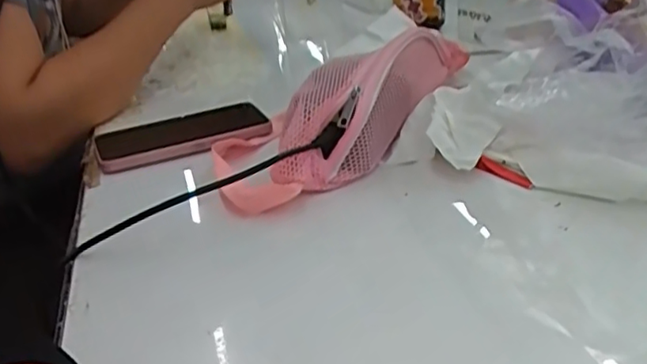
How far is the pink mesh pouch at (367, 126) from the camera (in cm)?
55.1
